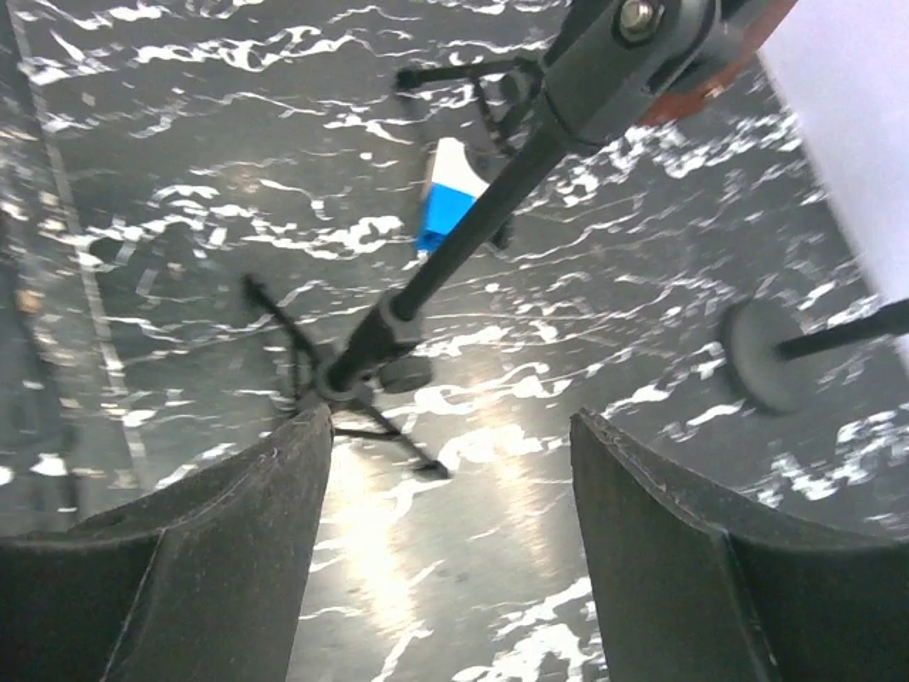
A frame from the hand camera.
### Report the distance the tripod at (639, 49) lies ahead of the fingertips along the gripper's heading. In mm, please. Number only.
36

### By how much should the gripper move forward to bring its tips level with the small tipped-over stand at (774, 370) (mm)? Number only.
220

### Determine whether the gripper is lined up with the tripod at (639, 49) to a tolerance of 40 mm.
no

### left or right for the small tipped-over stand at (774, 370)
right

